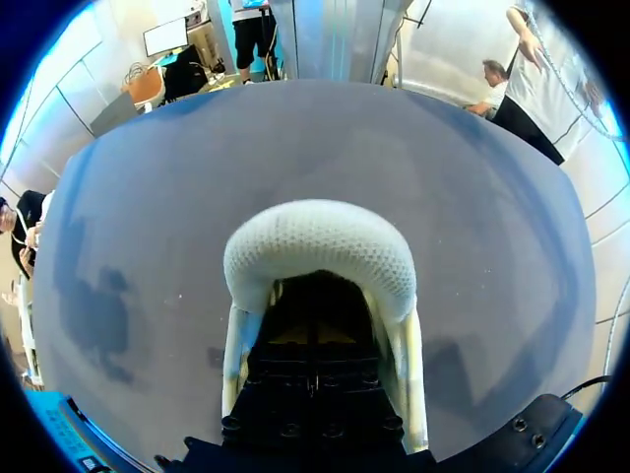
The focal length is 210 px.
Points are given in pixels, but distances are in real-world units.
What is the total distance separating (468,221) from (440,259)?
2.34 inches

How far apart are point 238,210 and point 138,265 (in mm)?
125

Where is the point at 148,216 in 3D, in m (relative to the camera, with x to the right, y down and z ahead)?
(-0.180, -0.027, 0.173)

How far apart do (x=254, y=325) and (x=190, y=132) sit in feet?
0.88

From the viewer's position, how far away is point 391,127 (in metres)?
0.21

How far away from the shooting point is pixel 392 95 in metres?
0.23

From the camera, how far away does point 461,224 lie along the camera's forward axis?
0.17m

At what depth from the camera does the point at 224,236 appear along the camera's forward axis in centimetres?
16.4

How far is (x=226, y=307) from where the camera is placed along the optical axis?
144mm

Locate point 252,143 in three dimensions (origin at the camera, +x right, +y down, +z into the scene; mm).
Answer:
(-65, -105, 199)

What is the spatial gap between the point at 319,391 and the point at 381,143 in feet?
0.72

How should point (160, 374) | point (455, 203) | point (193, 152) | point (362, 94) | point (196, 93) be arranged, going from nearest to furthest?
point (160, 374) < point (455, 203) < point (193, 152) < point (362, 94) < point (196, 93)

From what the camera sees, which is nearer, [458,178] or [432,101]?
[458,178]

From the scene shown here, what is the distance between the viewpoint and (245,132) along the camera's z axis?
0.21 meters

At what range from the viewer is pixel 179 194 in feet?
0.59

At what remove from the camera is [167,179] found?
0.617 feet

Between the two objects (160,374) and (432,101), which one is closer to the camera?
(160,374)

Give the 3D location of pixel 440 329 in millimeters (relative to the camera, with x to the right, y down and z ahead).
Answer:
(103, 71, 134)

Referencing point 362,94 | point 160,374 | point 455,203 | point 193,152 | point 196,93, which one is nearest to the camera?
point 160,374

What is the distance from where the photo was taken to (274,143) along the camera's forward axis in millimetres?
198

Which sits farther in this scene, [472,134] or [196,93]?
[196,93]

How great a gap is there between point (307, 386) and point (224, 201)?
164 mm

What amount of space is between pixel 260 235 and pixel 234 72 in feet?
8.34
